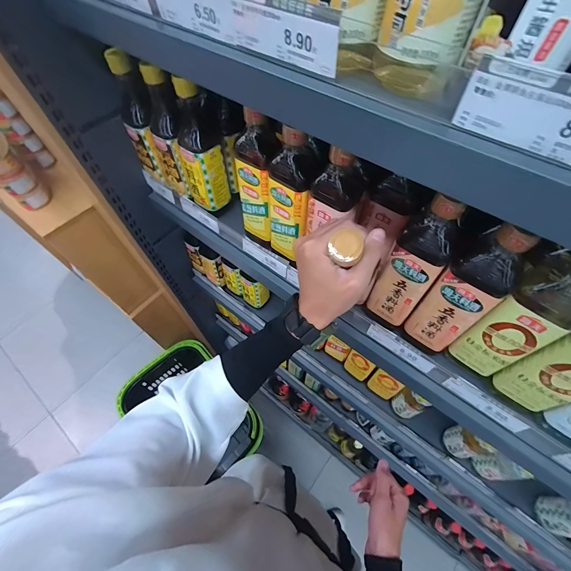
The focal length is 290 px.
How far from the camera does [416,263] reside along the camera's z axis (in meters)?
0.336

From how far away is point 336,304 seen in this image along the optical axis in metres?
0.296

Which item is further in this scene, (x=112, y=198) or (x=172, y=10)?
(x=112, y=198)

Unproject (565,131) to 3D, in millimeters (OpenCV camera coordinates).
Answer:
(152, -83, 153)

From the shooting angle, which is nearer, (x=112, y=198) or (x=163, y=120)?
(x=163, y=120)

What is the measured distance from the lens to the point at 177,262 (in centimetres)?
87.5

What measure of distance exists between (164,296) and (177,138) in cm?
67.1

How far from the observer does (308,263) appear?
29.0 cm

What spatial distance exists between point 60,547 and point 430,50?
41.0 centimetres

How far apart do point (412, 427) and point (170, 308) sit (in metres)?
0.873

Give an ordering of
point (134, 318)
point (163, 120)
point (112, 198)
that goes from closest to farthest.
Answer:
point (163, 120) → point (112, 198) → point (134, 318)

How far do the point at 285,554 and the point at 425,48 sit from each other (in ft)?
1.614

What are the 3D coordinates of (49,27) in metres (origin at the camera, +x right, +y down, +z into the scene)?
(-0.324, -0.355, 0.407)

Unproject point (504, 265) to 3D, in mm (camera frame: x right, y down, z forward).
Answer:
(213, -19, 279)

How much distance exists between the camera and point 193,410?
36.6cm

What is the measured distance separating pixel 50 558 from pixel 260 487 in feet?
1.210

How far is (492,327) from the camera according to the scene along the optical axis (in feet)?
1.102

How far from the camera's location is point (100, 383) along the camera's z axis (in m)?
1.673

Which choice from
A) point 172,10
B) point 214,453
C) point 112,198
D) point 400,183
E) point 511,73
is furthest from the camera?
point 112,198

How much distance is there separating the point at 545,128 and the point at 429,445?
2.176 feet

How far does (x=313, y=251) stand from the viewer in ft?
0.927

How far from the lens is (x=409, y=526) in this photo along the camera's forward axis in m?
1.248
